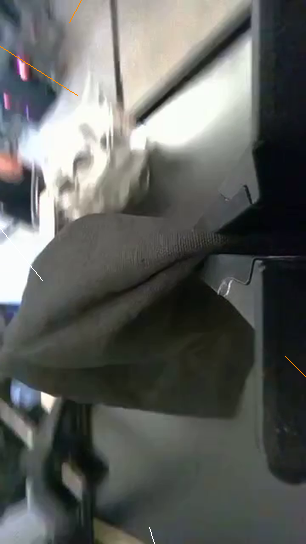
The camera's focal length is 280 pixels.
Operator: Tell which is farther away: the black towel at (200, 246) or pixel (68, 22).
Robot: Pixel (68, 22).
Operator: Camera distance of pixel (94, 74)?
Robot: 7.4 feet from the camera.
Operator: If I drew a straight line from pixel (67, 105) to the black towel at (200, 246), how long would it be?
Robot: Around 9.8 feet.
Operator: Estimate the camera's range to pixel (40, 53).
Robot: I'd estimate 8.9 feet.
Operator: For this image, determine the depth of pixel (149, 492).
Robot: 1.3 feet.
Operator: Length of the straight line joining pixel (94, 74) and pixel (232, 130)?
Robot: Best guess: 8.0 feet.
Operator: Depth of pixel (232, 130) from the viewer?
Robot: That's 1.2 feet.
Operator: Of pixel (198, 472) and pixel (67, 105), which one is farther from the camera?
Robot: Pixel (67, 105), I'd say.
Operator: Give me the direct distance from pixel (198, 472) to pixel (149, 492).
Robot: Somewhere around 0.3 feet.
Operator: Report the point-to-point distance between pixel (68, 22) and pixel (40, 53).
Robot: Somewhere around 1.3 feet.
